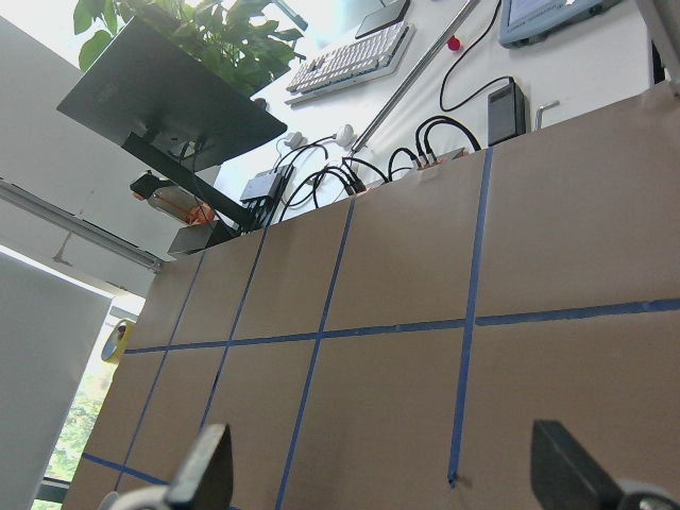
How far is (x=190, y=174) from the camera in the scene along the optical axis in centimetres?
110.2

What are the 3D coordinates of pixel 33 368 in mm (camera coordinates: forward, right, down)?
(1993, -1250, 458)

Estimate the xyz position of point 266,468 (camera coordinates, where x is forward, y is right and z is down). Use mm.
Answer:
(642, -99, 277)

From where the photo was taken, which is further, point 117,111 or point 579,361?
point 117,111

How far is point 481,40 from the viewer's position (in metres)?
0.87

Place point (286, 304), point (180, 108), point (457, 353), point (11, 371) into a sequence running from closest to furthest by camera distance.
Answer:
point (457, 353) → point (286, 304) → point (180, 108) → point (11, 371)

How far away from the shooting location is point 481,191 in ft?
1.96

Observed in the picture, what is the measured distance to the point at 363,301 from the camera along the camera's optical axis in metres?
0.66

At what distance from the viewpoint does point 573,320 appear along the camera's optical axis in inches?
17.43

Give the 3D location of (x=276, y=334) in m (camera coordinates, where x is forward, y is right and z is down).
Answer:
(0.764, -0.101, 0.122)

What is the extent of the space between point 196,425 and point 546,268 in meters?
0.61

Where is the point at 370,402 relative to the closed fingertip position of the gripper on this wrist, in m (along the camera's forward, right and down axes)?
(0.407, 0.020, 0.111)

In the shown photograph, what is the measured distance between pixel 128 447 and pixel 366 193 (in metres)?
0.67

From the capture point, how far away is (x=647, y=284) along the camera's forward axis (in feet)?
1.35

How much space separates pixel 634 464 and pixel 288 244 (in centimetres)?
61.6

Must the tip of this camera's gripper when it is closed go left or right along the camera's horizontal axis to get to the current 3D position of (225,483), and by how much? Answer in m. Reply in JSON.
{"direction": "left", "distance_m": 0.044}

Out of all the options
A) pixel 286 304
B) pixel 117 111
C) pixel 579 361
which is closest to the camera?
pixel 579 361

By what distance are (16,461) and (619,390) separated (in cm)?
222.1

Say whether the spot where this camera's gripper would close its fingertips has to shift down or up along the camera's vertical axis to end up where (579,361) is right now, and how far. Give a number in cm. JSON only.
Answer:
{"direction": "down", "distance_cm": 3.4}

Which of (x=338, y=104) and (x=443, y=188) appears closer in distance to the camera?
(x=443, y=188)

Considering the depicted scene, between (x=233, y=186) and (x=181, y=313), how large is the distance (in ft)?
1.49

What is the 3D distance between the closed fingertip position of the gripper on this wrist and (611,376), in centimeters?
31.7

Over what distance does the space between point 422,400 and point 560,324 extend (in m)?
0.16

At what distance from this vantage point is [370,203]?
75.0 centimetres

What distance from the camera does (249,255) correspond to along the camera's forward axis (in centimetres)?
95.3

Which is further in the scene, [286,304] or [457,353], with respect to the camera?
[286,304]

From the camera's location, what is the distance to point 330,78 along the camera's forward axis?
1.19 metres
